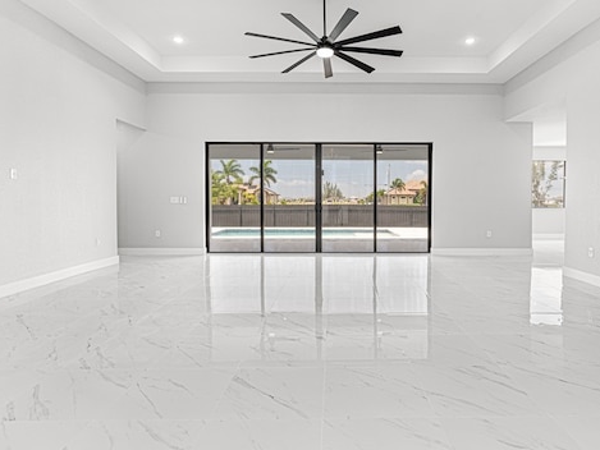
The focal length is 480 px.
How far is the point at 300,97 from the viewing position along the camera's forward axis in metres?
9.50

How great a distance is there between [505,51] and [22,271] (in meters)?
7.54

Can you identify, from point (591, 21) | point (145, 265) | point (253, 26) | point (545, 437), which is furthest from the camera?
point (145, 265)

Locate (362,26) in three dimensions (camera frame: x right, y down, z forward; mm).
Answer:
(915, -2892, 6835)

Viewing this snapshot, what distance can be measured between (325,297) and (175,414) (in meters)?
3.04

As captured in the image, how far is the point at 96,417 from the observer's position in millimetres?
2433

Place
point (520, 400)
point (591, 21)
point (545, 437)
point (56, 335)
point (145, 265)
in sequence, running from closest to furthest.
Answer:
point (545, 437) < point (520, 400) < point (56, 335) < point (591, 21) < point (145, 265)

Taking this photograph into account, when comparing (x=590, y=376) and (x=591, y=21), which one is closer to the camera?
(x=590, y=376)

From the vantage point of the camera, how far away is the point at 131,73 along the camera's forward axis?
888cm

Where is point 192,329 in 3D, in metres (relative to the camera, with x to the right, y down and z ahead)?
(-0.88, 0.86, 4.06)

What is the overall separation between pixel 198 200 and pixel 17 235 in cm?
417

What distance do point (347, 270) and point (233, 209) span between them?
11.5 feet

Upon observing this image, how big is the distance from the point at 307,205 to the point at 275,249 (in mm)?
1138

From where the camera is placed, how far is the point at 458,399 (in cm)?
253

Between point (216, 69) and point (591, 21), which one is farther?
point (216, 69)

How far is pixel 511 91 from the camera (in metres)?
8.80

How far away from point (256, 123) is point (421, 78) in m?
3.34

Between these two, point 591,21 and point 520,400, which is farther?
point 591,21

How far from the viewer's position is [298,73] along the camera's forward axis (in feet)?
28.7

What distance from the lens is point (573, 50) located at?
6.39 meters

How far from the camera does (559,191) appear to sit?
1406 centimetres

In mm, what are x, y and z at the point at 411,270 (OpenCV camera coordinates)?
(1745, 708, 7405)

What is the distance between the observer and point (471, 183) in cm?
942
